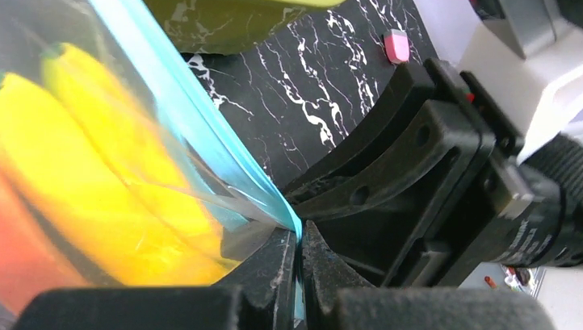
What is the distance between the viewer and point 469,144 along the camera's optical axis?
10.8cm

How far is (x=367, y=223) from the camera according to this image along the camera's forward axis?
14.7cm

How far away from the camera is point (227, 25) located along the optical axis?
31.1cm

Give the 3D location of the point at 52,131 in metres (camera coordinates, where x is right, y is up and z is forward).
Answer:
(-0.113, 0.016, 0.168)

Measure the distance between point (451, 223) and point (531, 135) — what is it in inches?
1.65

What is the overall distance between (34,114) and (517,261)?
0.753ft

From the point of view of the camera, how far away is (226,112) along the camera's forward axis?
413 millimetres

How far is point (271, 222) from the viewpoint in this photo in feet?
0.462

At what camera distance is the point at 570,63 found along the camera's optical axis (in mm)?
99

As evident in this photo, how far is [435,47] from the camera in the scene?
721mm

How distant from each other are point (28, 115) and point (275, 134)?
30.0 centimetres

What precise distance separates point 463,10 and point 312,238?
73.3cm

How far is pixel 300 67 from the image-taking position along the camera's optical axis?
0.490 metres

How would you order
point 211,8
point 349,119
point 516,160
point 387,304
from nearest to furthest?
point 387,304, point 516,160, point 211,8, point 349,119

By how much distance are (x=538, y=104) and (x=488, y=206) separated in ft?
0.116

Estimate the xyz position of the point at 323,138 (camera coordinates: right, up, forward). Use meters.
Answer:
(0.046, 0.037, 0.496)

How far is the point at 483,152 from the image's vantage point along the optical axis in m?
0.109

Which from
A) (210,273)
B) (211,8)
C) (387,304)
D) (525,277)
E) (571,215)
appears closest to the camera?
(387,304)

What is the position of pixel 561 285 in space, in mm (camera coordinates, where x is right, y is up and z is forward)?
(1859, -827, 2280)

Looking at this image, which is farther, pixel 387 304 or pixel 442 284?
pixel 442 284

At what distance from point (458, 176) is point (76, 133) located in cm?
16.7

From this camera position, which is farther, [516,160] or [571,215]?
[571,215]

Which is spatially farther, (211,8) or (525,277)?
(525,277)
